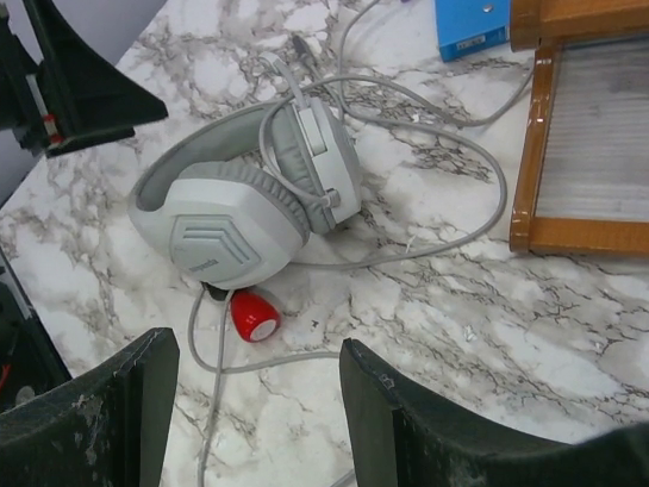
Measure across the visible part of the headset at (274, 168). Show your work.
True size ≈ 15.2 cm
Edge pixels: (177, 267), (330, 112)
Apparent size = √((330 - 177)² + (267 - 112)²) = 218 px
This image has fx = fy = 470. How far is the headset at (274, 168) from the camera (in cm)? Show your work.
Distance = focal length × true size / apparent size = 470 × 15.2 / 218 = 32.8 cm
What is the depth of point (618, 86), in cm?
32.3
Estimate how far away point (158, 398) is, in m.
0.131
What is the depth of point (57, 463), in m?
0.071
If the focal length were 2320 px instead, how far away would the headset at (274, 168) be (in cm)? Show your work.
Distance = focal length × true size / apparent size = 2320 × 15.2 / 218 = 161.8 cm
